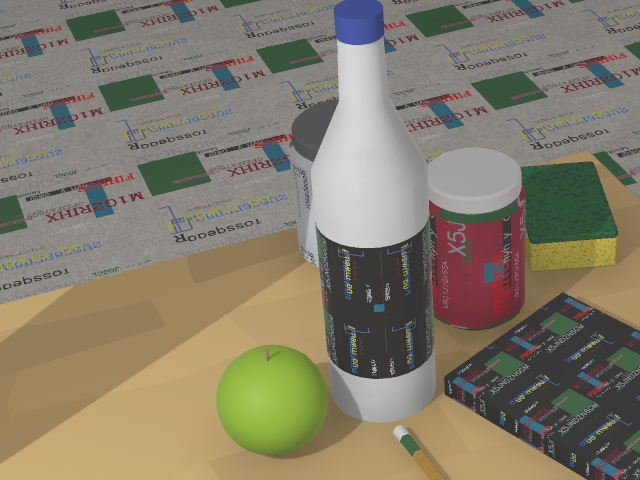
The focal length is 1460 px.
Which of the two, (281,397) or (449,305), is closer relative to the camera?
(281,397)

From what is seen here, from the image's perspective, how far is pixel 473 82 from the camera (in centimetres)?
278.4

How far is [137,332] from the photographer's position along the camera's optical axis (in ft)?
3.72

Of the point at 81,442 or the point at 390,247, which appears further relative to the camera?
the point at 81,442

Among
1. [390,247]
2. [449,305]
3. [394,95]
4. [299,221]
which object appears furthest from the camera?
[394,95]

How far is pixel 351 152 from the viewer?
91.7cm

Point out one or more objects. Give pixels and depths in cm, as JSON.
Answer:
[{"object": "jar", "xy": [476, 238], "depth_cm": 104.8}, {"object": "bottle", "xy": [373, 235], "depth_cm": 93.6}]

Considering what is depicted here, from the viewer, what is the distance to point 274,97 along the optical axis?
9.167 feet

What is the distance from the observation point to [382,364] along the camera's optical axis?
39.25 inches

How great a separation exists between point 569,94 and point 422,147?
0.32 metres

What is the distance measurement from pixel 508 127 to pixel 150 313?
158.2 centimetres

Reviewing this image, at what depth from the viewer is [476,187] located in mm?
1043

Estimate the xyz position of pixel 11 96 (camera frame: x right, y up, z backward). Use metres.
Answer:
(-0.606, 0.282, -2.877)

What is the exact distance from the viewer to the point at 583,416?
992 millimetres

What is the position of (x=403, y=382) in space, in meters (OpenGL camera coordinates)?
(0.058, -0.098, -1.010)

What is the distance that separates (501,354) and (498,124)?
1.64m

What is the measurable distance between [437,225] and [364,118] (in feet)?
0.56

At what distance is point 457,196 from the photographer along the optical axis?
103.6 centimetres
